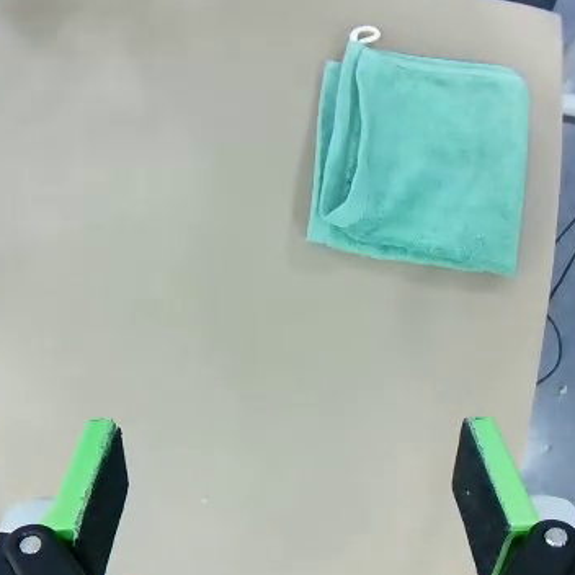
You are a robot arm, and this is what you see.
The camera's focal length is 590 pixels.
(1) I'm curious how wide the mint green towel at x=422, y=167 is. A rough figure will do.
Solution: Maybe 18 centimeters.
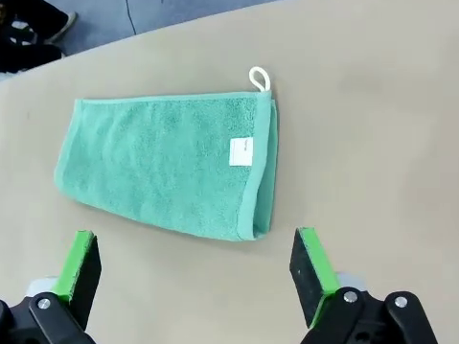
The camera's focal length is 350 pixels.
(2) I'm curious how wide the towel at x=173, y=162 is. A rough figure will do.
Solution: Maybe 17 centimeters.
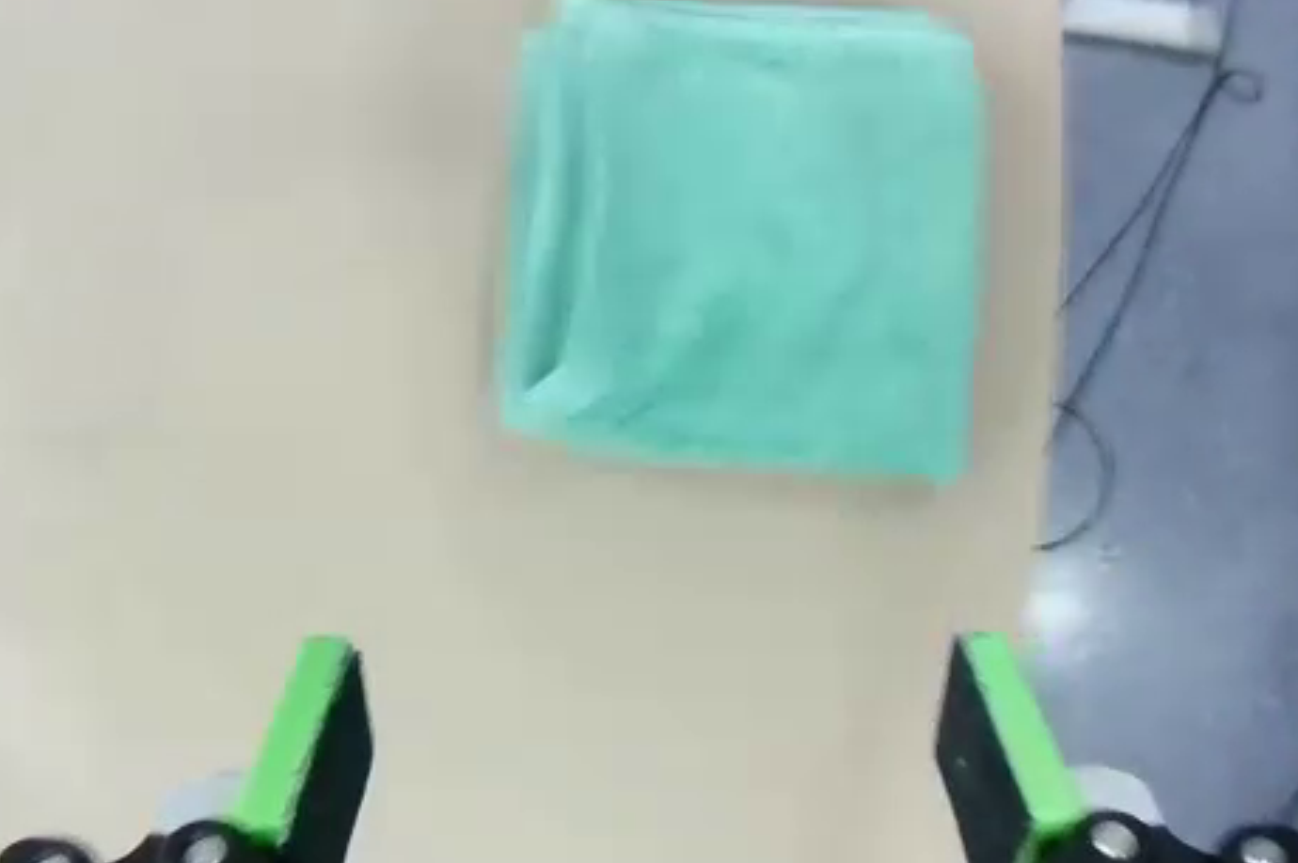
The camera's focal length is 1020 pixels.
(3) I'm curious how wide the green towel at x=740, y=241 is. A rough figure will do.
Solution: Maybe 18 centimeters.
